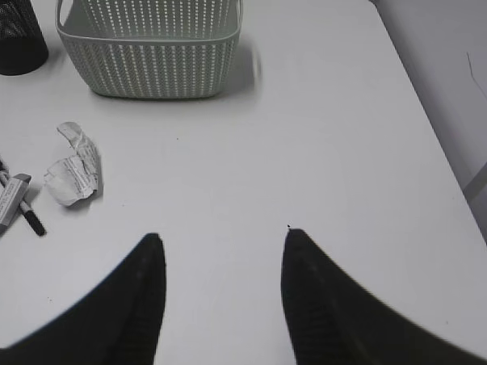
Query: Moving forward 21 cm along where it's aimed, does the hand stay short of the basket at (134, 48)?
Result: Yes
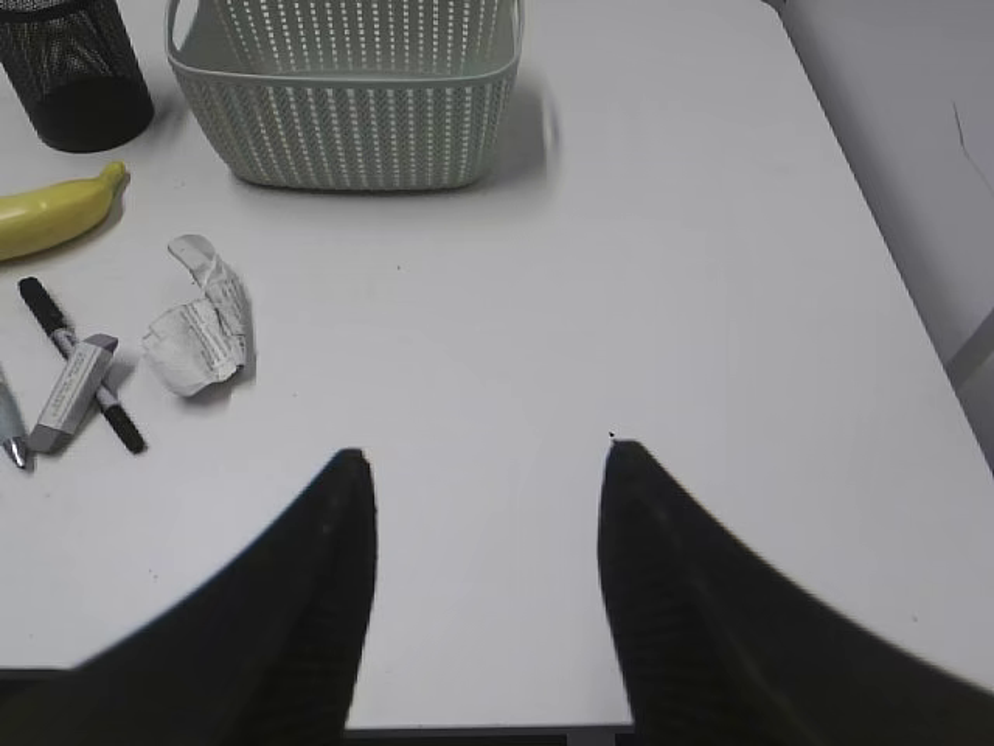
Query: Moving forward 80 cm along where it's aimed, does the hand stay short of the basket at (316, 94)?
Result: No
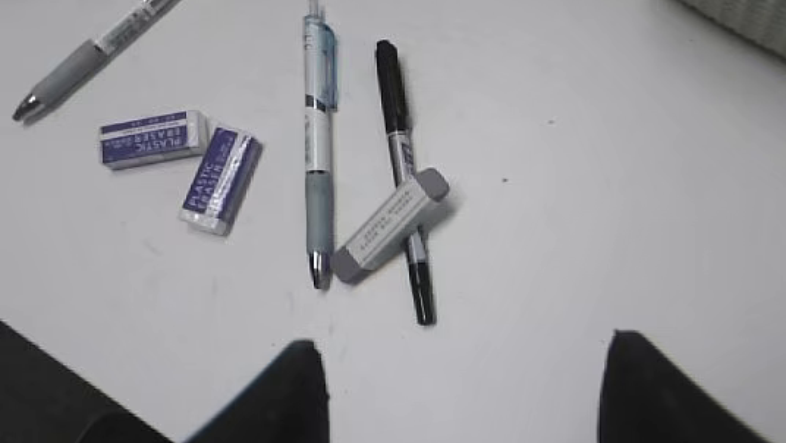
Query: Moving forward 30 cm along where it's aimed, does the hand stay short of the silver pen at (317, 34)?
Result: No
